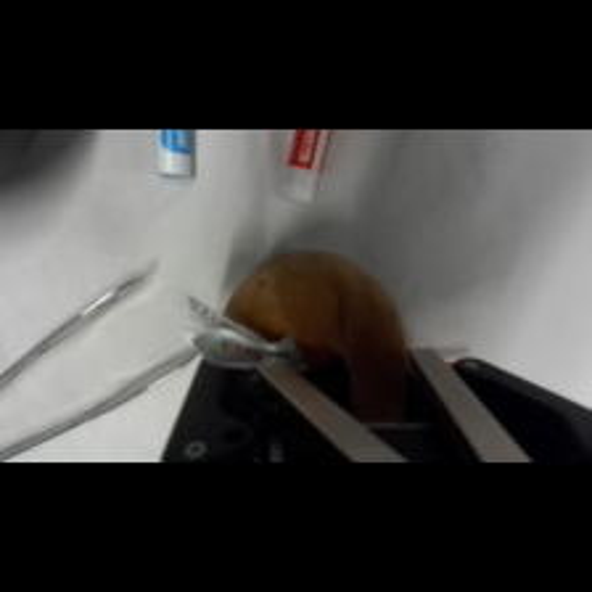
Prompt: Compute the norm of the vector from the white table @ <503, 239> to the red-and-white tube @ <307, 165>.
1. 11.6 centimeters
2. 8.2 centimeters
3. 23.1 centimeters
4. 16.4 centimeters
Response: 1.

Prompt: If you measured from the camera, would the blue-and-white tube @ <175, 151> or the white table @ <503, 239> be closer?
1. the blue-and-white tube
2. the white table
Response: 1.

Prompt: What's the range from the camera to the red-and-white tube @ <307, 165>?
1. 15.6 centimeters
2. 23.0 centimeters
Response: 1.

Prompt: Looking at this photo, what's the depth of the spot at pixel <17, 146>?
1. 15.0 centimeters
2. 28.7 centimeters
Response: 1.

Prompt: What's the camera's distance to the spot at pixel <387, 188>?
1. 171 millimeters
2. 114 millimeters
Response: 1.

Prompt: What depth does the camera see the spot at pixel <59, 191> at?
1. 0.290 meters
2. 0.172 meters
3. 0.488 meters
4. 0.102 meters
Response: 2.

